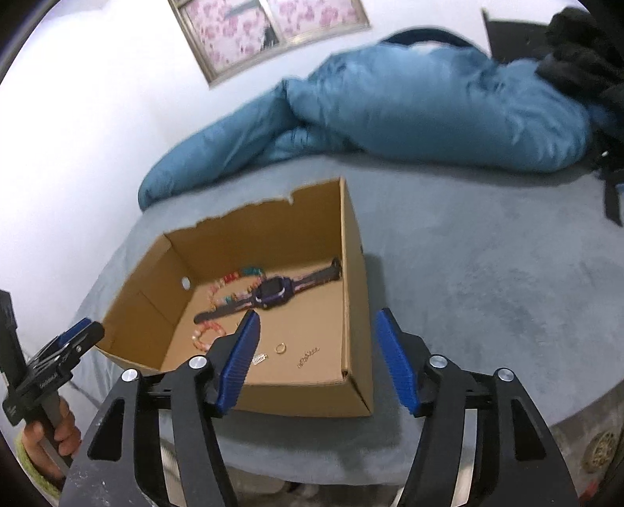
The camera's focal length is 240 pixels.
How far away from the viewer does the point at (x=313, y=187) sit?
27.0 centimeters

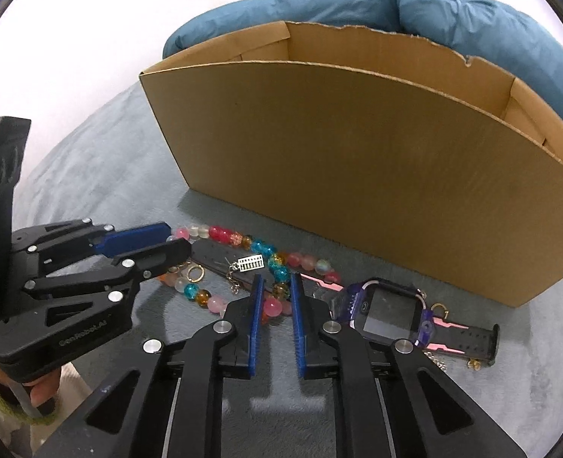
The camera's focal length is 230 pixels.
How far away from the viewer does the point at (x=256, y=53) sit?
19.1 centimeters

